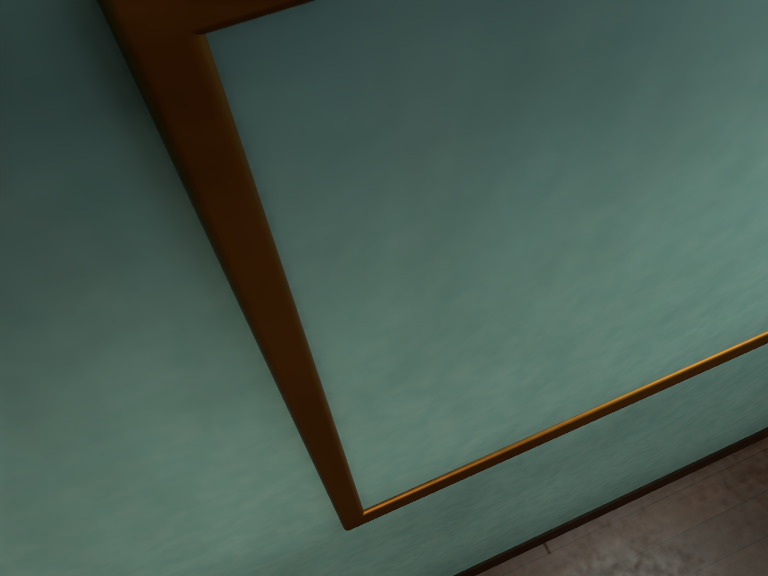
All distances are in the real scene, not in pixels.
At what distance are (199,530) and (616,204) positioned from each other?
78.1 centimetres

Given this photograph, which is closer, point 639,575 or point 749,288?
point 749,288

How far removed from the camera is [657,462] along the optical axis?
7.420ft

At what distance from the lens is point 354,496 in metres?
1.189

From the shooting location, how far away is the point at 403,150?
547 millimetres

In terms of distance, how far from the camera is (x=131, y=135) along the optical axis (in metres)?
0.433

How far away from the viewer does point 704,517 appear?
265.1 cm

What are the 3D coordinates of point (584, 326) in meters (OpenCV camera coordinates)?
(0.304, 0.058, 1.014)

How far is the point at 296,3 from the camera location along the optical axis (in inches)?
15.59

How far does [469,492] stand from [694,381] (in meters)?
0.589

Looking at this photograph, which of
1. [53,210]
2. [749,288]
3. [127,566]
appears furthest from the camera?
[749,288]

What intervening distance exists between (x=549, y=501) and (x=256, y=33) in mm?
1903

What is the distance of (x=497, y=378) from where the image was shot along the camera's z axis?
1040 mm

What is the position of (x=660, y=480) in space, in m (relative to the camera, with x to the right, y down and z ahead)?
(1.061, 0.738, 2.562)

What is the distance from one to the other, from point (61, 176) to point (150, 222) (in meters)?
0.076

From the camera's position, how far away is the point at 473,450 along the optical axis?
129.3cm

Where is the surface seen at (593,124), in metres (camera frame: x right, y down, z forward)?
(0.195, -0.152, 0.622)

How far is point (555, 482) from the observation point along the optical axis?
1.845m

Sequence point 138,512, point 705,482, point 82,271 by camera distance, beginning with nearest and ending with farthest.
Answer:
point 82,271, point 138,512, point 705,482

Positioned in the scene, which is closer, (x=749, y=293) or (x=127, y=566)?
(x=127, y=566)

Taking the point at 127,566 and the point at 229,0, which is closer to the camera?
the point at 229,0

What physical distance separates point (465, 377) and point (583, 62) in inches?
21.25

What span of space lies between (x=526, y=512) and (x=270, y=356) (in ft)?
5.116
